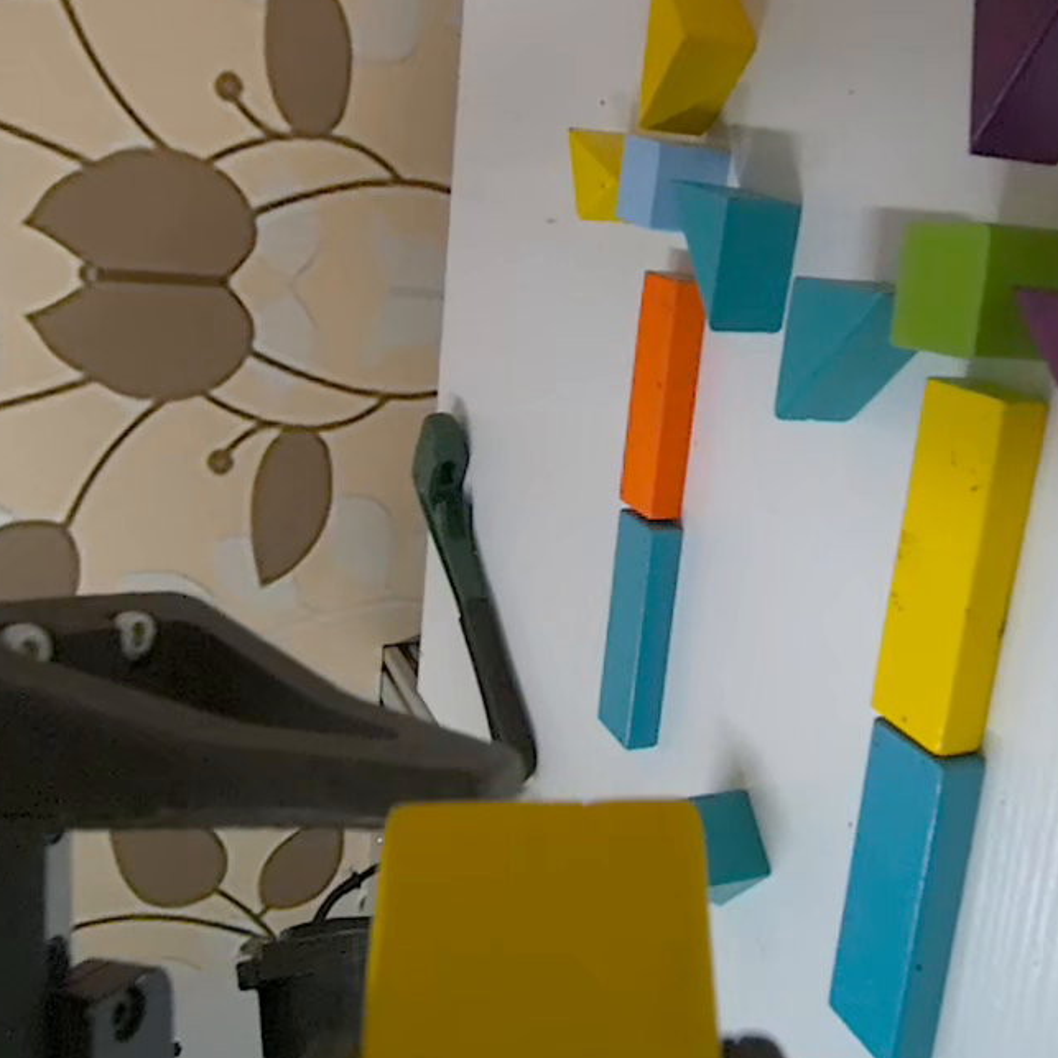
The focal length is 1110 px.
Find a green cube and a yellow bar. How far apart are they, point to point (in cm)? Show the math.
Green cube: pixel (969, 267), depth ~ 25.3 cm
Yellow bar: pixel (981, 431), depth ~ 27.2 cm
Difference across the image ~ 3.6 cm
Depth difference = 27.2 - 25.3 = 1.9 cm
Total distance = sqrt(difference across the image**2 + depth difference**2) = sqrt(3.6**2 + 1.9**2) = 4.1 cm
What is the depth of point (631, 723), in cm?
44.0
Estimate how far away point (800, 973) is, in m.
0.362
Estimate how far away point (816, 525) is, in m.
0.349
